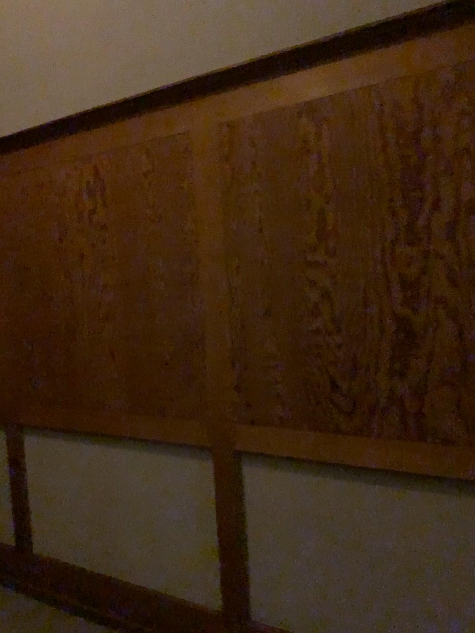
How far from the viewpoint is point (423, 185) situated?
1.57 m

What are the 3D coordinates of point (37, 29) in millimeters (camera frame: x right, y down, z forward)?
(-920, -1292, 2451)

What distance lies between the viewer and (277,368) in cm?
188

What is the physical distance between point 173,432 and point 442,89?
1549 mm

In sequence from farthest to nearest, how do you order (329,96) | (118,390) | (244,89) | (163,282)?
(118,390) > (163,282) > (244,89) > (329,96)

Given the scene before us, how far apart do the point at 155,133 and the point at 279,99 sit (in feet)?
1.80

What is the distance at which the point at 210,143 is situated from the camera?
1959mm

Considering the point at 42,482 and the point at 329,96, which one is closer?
the point at 329,96

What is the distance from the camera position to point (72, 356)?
2422 mm

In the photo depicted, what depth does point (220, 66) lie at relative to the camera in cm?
196

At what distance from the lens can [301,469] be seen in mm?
1889

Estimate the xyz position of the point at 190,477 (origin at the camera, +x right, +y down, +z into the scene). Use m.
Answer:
(-0.19, 0.68, 2.16)

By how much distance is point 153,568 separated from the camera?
7.47 ft

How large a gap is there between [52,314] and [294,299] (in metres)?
1.24

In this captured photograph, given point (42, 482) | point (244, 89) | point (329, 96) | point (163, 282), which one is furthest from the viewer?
point (42, 482)

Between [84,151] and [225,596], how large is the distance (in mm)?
1927

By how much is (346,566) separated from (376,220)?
1.17m

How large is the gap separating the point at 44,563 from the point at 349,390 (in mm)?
1872

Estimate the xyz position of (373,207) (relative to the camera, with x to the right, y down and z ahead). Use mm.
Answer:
(428, -318, 1659)

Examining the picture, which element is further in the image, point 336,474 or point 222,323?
point 222,323

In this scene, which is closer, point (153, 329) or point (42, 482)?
point (153, 329)

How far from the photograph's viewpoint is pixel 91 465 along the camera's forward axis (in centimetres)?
245

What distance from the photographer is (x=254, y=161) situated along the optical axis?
1.87m
